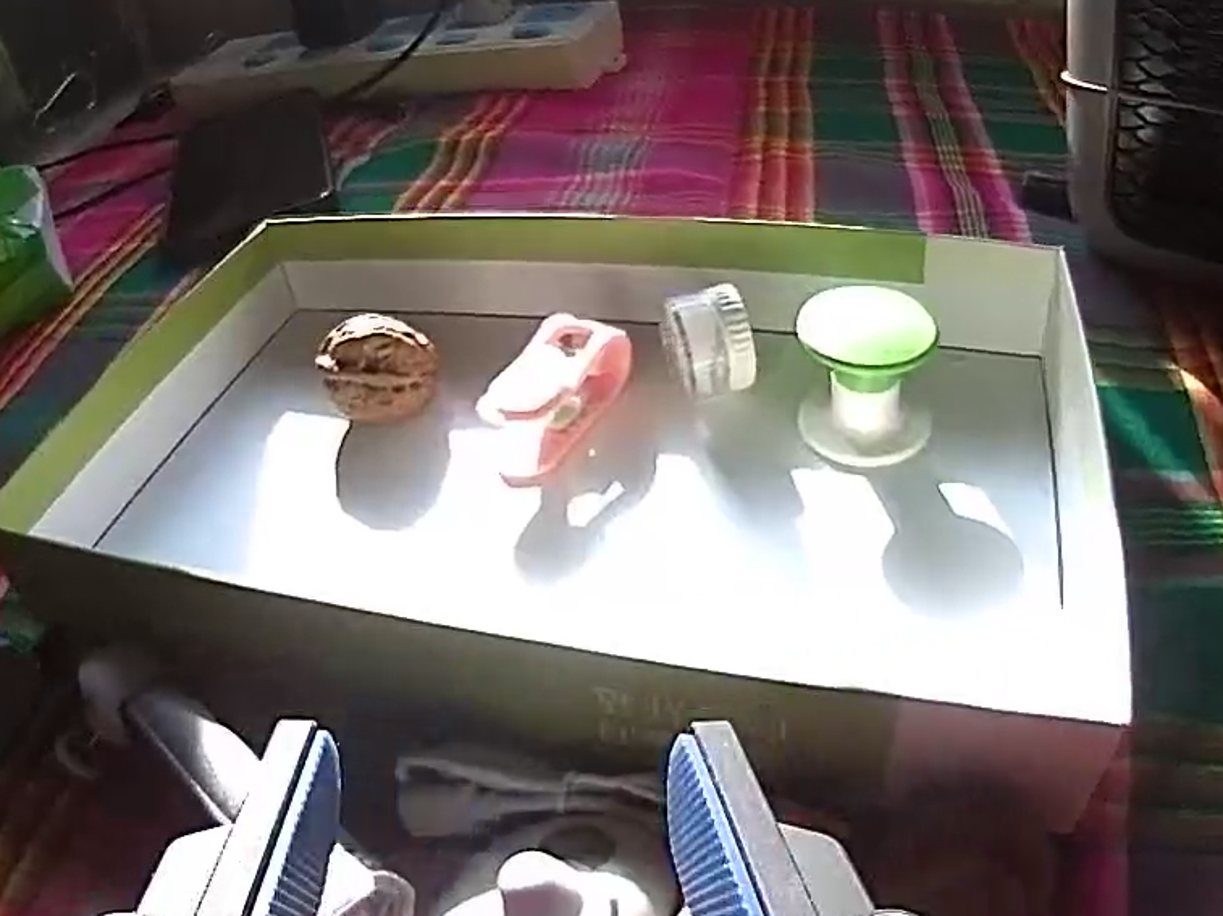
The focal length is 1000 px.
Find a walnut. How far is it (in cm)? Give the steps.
Pixel: (380, 367)
Opposite edges: (317, 368), (437, 368)
Apparent span = 437 - 317 = 120 px
Actual span ≈ 3.2 cm
Depth = focal length * actual span / apparent span = 1000 * 3.2 / 120 = 26.7 cm
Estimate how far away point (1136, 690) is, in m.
0.166
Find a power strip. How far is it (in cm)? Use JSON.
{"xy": [550, 46], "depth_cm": 43.8}
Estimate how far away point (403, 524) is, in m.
0.241
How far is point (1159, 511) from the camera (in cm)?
19.8
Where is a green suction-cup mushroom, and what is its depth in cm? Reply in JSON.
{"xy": [873, 338], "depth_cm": 21.4}
